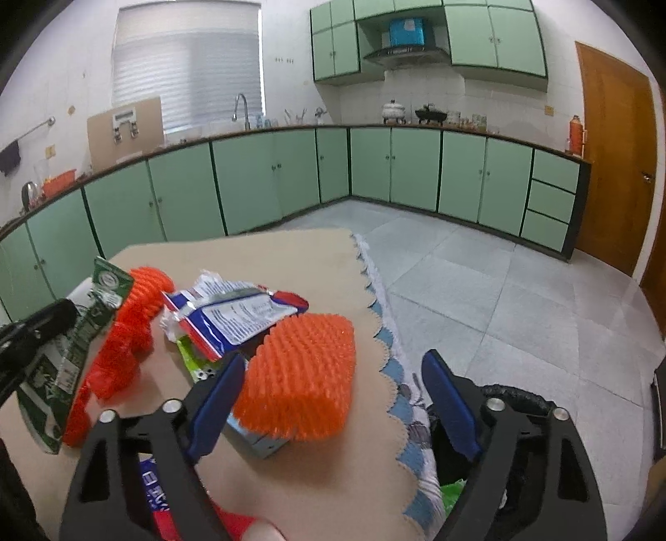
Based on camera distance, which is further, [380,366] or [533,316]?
[533,316]

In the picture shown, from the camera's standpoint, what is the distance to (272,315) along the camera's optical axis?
21.4 cm

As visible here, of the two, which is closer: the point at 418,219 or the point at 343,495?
the point at 343,495

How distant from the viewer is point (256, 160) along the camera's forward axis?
1622 mm

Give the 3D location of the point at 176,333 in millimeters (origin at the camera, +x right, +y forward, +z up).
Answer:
(-139, 190, -45)

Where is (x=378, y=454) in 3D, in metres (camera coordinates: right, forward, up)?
(0.028, 0.131, -0.108)

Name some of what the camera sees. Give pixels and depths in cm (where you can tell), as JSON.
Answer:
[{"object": "scalloped patterned cloth", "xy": [399, 374], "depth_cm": 18.3}, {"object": "wooden door", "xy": [616, 158]}, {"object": "black trash bag", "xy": [516, 399], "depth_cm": 33.4}]

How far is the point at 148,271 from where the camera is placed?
0.258 m

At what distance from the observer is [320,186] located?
2201mm

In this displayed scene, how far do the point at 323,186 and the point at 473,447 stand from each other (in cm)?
235.6

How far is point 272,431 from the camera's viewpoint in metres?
0.109

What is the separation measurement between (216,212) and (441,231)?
1620 millimetres

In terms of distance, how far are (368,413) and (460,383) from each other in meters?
0.098

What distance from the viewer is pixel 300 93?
7.181 feet

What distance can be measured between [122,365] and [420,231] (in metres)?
1.863

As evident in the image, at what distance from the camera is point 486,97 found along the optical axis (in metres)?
1.562

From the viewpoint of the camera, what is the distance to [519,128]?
1513 mm

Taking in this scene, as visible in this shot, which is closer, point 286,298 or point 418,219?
point 286,298
